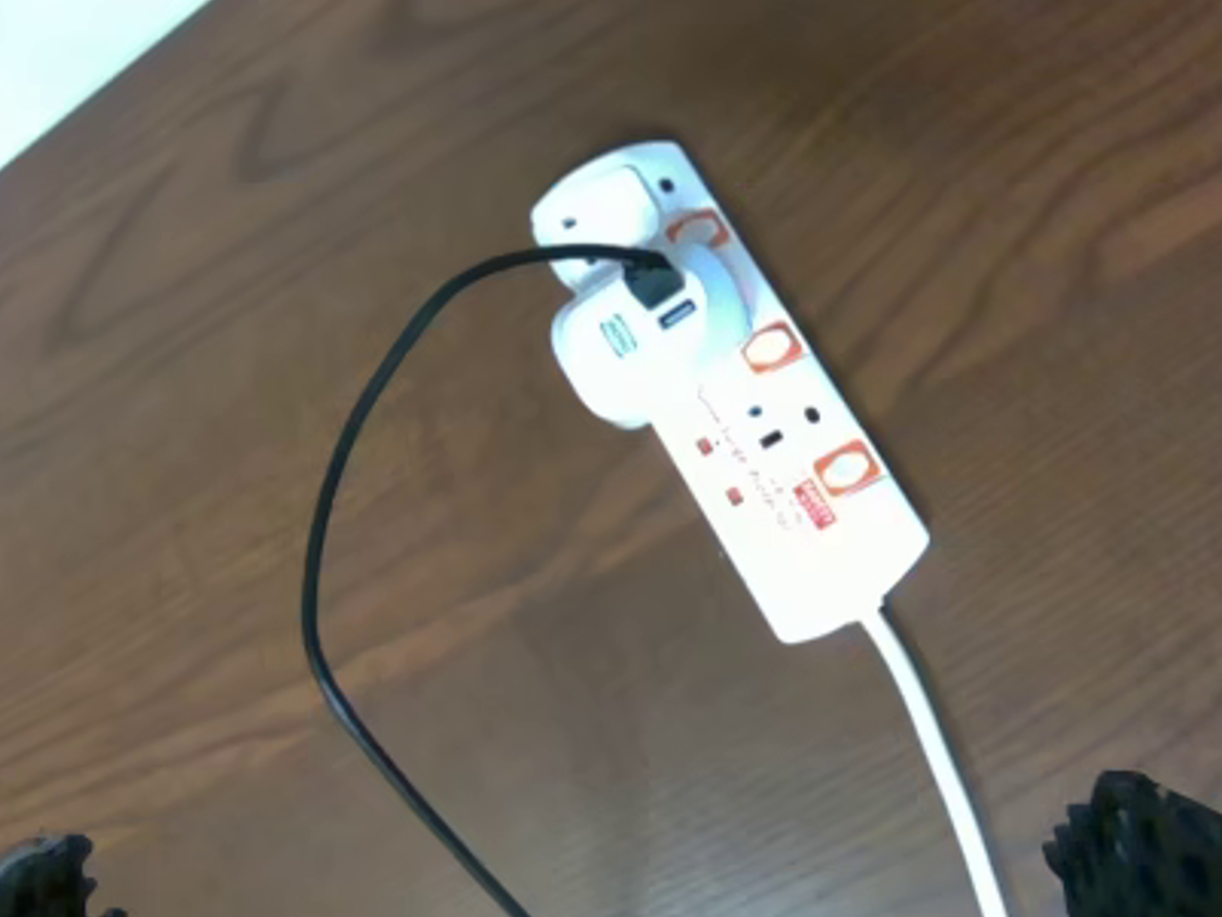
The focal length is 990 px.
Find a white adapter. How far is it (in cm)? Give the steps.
Position in the image: (696, 367)
Edge pixels: (567, 175), (860, 621)
Apparent size = √((860 - 567)² + (621 - 175)²) = 534 px
Actual size ≈ 20.7 cm
Depth = focal length × actual size / apparent size = 990 × 20.7 / 534 = 38.4 cm
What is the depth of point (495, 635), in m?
0.418
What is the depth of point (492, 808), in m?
0.413
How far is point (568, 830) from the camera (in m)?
0.402
